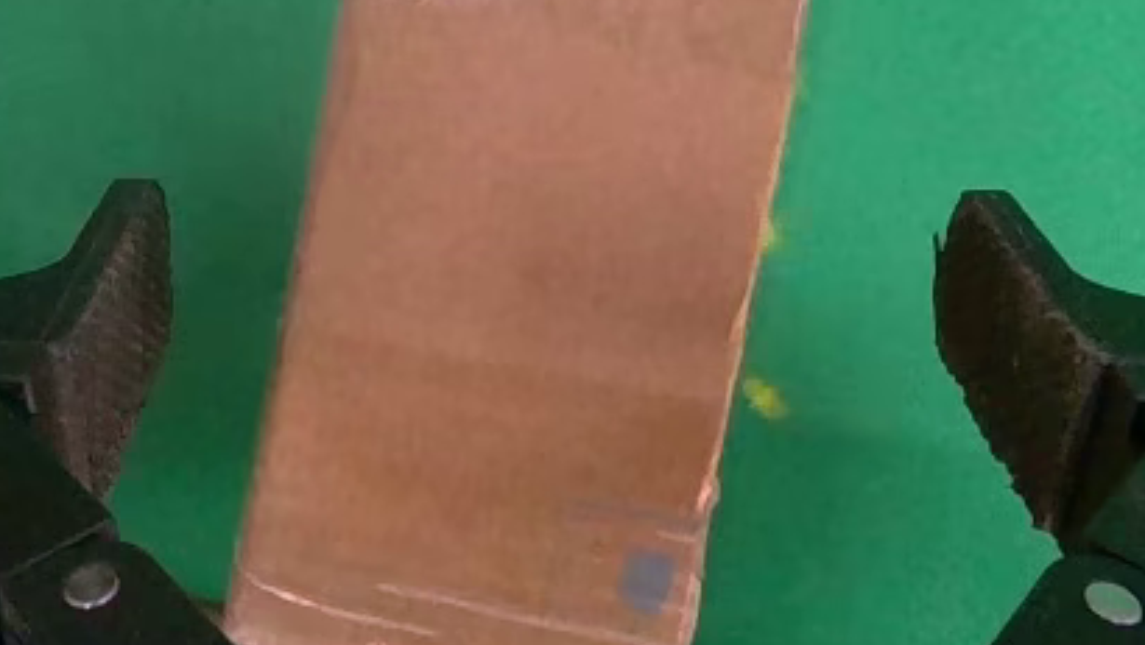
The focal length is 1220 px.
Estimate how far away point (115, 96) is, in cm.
38.9
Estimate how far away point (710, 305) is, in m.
0.139
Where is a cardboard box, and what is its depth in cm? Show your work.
Pixel: (506, 448)
Edges: (337, 51), (781, 137)
Span in pixels = sqrt((781 - 337)^2 + (137 - 51)^2) = 452 px
Actual span ≈ 5.2 cm
Depth = focal length * actual span / span in pixels = 1220 * 5.2 / 452 = 14.0 cm
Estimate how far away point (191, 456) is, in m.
0.391
